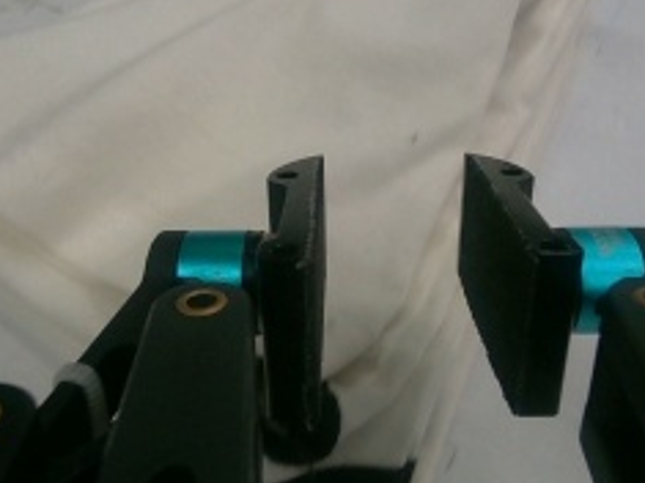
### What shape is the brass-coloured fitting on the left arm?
It is a round ring.

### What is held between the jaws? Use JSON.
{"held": null}

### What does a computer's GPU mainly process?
Graphics and parallel calculations

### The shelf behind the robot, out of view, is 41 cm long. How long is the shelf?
The shelf is 41 cm long.

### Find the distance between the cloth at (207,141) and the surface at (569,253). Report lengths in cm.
10.2

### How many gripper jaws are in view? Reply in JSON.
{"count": 2}

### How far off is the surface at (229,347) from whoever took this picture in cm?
6.5

